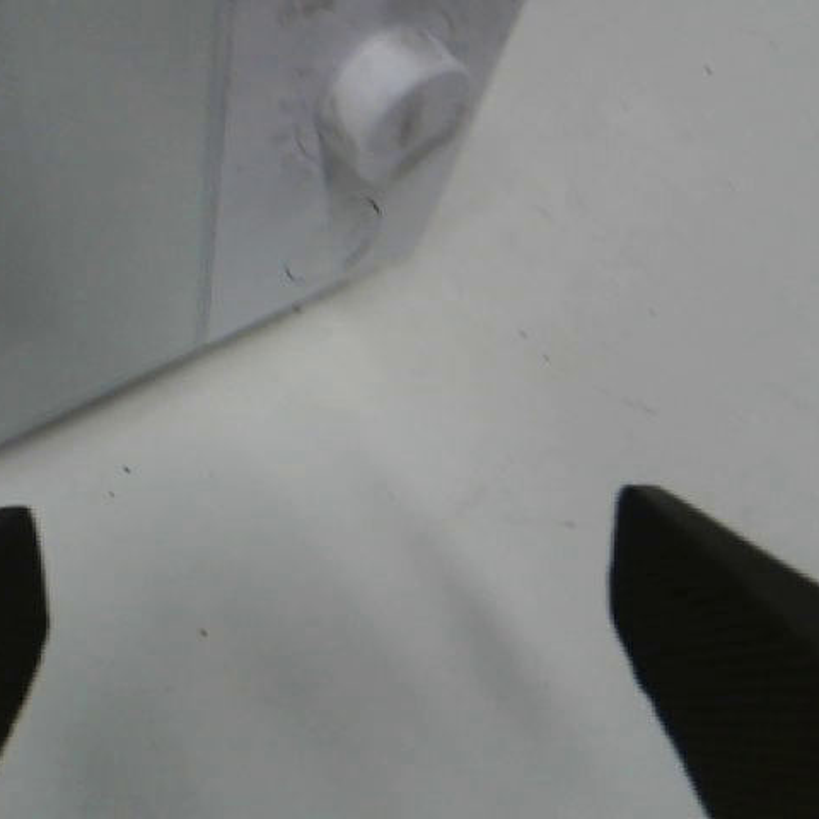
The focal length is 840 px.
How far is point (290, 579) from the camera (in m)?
0.26
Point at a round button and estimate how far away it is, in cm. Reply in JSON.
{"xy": [394, 101], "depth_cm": 21.1}
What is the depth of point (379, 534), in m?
0.27
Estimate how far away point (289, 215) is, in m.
0.25
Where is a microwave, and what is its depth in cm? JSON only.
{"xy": [50, 197], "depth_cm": 18.6}
